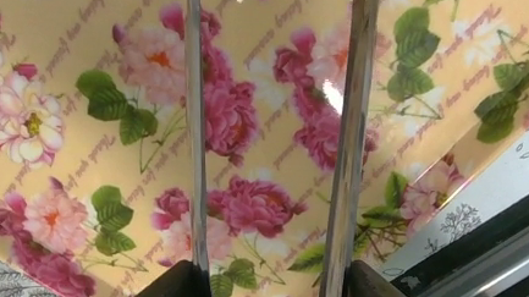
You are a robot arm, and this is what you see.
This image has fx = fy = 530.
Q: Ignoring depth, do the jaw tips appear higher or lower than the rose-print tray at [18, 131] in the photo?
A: lower
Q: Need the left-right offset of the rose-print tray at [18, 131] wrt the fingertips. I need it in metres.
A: left by 0.109 metres
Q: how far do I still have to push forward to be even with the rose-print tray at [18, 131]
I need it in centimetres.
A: about 8.9 centimetres
